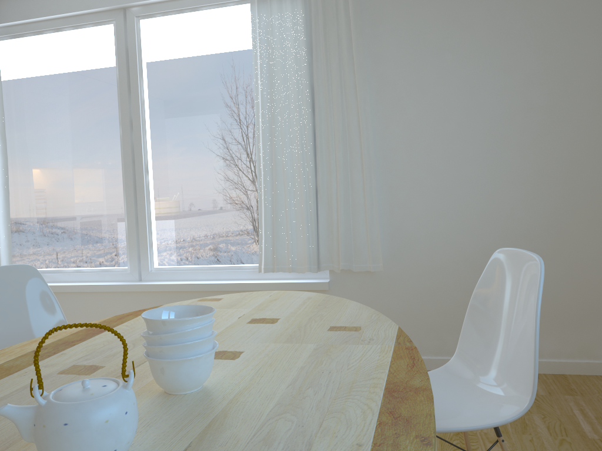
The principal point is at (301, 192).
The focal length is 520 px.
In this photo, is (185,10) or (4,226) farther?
(4,226)

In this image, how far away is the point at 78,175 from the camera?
379 cm

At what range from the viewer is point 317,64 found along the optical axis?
125 inches

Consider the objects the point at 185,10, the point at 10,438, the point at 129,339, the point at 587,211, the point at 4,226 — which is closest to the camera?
the point at 10,438

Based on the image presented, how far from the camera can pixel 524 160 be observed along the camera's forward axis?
2.97 meters

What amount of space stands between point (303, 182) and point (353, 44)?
34.5 inches

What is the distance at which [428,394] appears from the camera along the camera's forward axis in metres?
0.97

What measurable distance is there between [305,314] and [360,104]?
1.76m

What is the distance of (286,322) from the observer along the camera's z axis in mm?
1566

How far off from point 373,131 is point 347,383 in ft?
7.50

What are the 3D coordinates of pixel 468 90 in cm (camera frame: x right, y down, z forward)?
(98, -60, 304)

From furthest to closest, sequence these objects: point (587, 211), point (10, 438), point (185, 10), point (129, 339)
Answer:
point (185, 10) > point (587, 211) > point (129, 339) > point (10, 438)

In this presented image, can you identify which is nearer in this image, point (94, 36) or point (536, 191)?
point (536, 191)

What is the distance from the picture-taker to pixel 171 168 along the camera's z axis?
11.8ft

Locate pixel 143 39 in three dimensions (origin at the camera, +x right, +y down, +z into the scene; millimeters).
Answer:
(-1105, -1077, 3644)

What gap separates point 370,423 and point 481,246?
2364mm

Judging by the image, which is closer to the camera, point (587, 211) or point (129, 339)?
point (129, 339)

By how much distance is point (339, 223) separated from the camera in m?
3.12

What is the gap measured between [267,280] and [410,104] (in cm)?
143

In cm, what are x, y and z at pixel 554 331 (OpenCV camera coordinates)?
(143, 79, 295)

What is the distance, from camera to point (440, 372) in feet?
5.81

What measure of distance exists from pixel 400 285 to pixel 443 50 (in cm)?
142

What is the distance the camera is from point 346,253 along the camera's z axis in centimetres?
311
